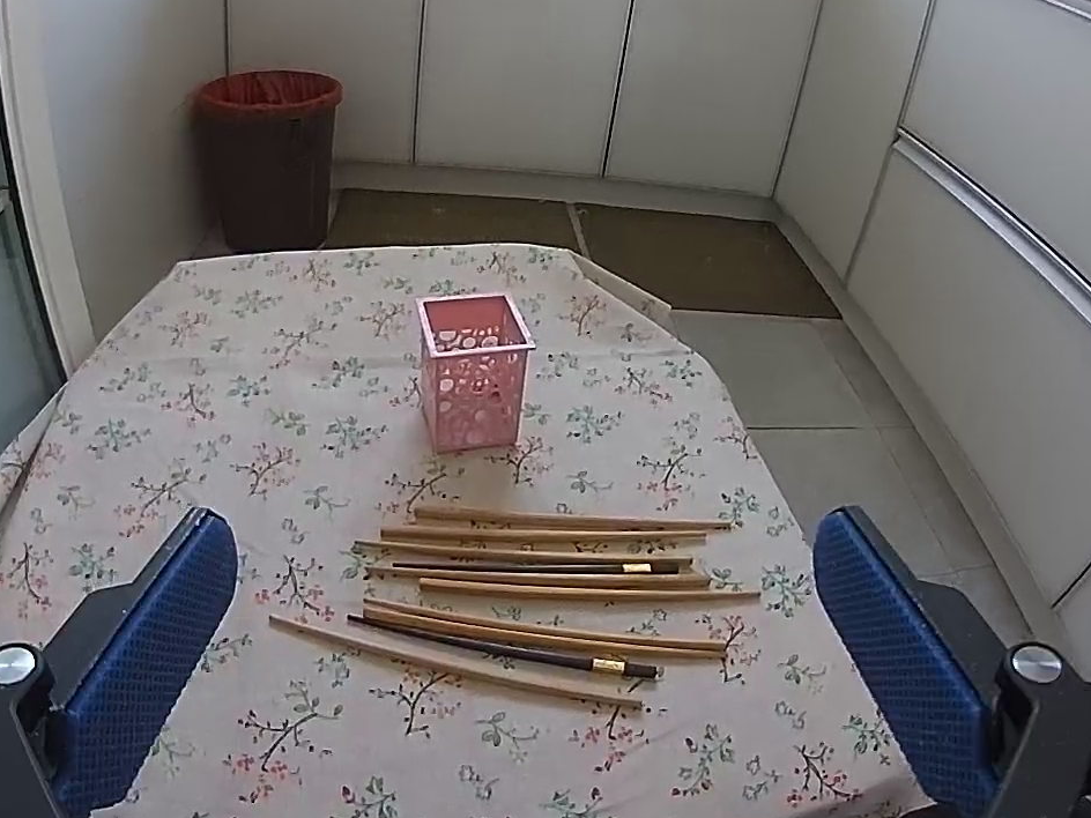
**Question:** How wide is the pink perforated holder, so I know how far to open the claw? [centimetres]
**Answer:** Close to 7.9 cm.

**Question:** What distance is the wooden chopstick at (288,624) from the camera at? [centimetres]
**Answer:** Close to 40.9 cm.

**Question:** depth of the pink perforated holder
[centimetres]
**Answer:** About 54.0 cm from the camera.

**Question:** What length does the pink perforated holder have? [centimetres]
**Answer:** Around 12.2 cm long.

